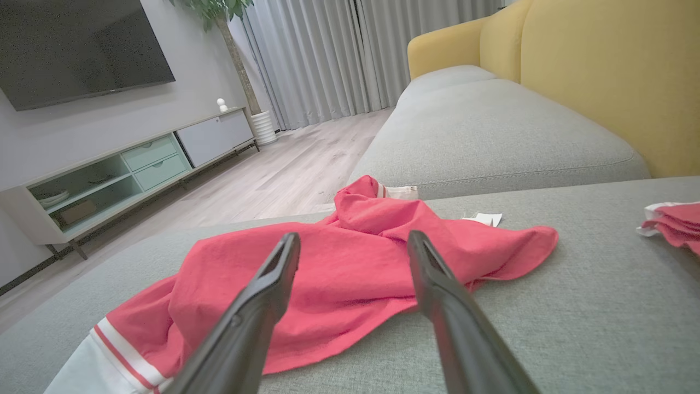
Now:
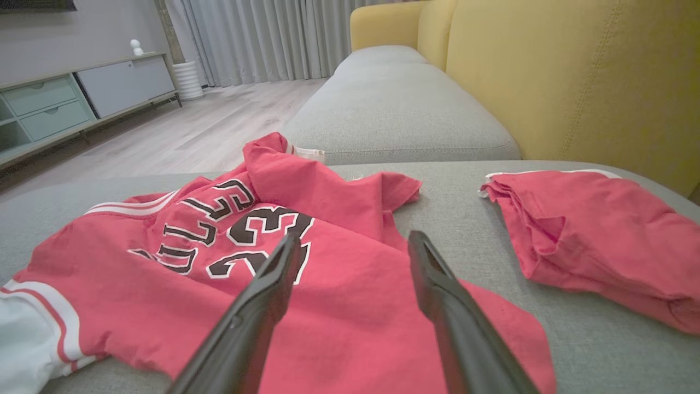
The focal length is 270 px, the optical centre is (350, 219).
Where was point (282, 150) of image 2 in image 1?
[373, 193]
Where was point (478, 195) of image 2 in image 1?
[638, 233]
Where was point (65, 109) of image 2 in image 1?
[168, 162]
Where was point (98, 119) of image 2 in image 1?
[193, 168]
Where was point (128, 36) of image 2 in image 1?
[215, 96]
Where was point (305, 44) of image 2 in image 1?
[364, 80]
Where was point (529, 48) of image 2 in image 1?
[642, 45]
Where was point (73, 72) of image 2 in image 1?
[174, 131]
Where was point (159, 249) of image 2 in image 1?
hidden
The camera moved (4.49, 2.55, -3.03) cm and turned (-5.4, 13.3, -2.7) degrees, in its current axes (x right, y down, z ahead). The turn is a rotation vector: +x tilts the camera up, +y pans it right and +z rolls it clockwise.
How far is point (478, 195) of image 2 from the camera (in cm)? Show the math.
In image 1: (638, 233)
Lens distortion: too large to triangulate
Estimated depth ~ 30.4 cm
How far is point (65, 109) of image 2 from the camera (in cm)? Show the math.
In image 1: (168, 162)
Lens distortion: too large to triangulate
Estimated depth ~ 159.3 cm
